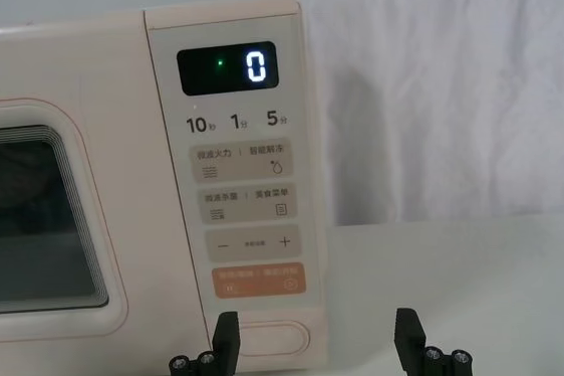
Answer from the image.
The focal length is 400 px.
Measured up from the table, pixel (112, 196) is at 151 millimeters.
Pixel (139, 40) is 236 millimeters above the table.
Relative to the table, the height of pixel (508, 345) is 0 millimeters.
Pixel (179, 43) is 233 millimeters above the table.
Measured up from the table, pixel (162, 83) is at 213 millimeters.
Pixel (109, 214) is 140 millimeters above the table.
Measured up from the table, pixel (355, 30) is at 235 millimeters.
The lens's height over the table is 230 millimeters.
